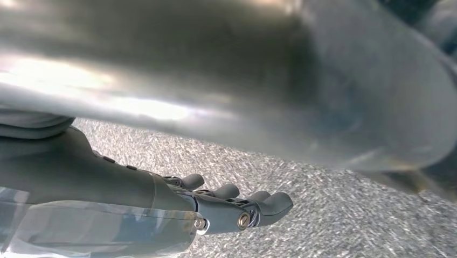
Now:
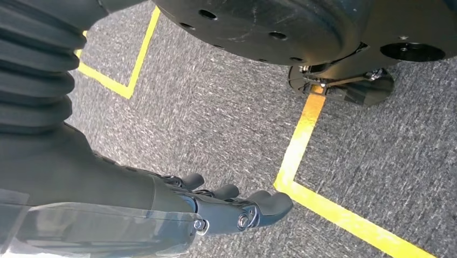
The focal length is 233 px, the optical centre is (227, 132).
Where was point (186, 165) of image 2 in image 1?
[210, 141]
